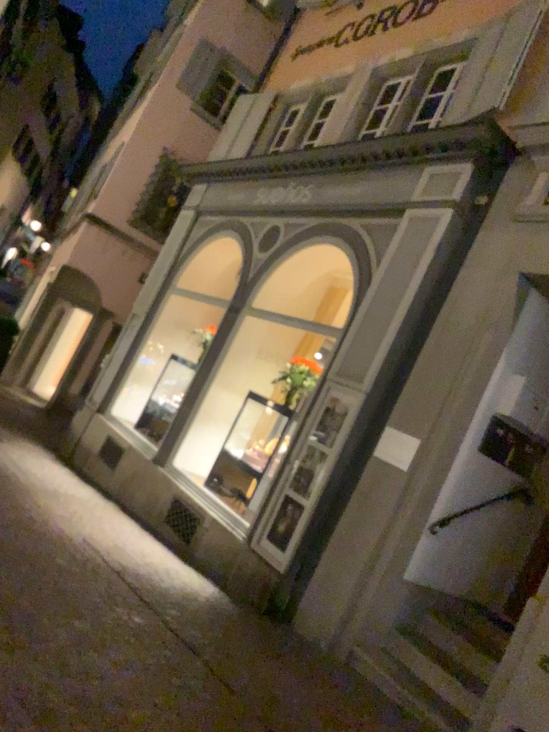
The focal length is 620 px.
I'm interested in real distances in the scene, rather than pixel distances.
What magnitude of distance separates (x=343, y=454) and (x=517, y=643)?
1.87 metres

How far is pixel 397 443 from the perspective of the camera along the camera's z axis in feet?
15.5

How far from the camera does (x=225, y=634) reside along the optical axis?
4.06m

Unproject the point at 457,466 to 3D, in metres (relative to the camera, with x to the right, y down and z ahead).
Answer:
(1.40, 0.82, 4.69)

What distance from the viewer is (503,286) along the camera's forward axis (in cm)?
457

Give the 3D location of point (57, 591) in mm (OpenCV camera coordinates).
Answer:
(-1254, 1352, 3562)

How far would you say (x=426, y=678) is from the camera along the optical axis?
4125mm

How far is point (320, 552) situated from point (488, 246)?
2.76 metres

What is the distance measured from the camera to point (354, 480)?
194 inches

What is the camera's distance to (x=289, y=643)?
14.7 feet

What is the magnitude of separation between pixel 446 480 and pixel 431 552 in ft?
1.89

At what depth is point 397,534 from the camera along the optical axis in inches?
177

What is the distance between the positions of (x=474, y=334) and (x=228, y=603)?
9.41 feet

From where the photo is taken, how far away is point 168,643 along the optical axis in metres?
3.51

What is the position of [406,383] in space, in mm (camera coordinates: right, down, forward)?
(1073, 202, 4992)

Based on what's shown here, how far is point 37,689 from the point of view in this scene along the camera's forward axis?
2439 mm
